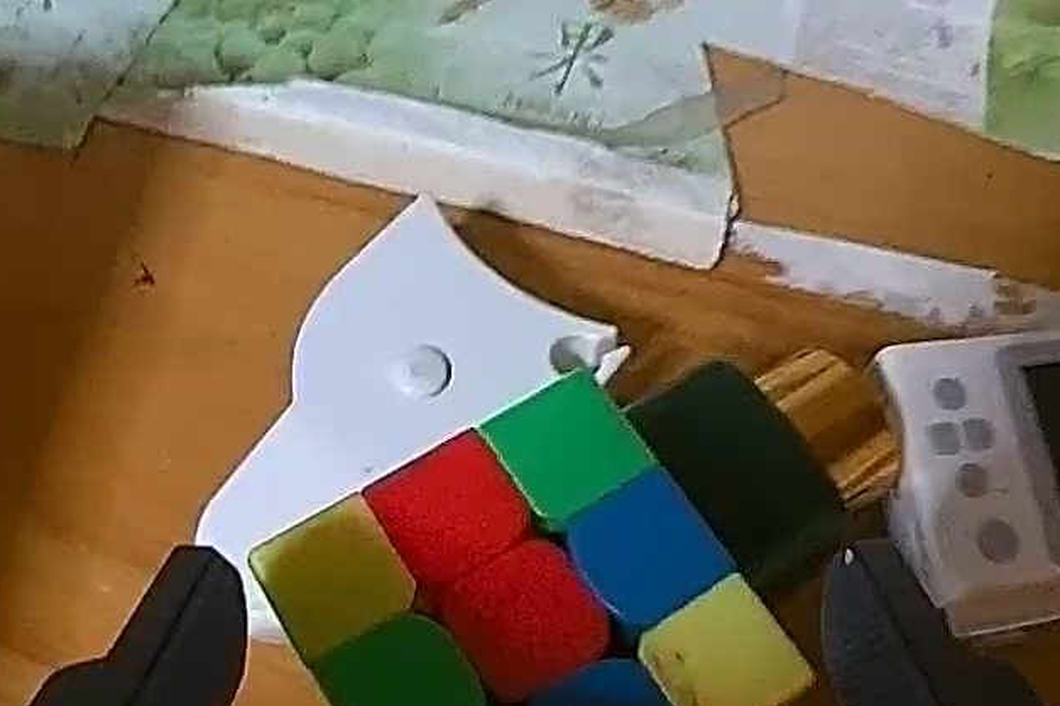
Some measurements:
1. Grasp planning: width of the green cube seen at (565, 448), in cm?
1.8 centimetres.
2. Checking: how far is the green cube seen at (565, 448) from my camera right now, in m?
0.142 metres.
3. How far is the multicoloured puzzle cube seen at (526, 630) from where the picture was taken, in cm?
12.8 centimetres.
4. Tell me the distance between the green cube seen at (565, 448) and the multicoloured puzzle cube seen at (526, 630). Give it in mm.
26 millimetres.
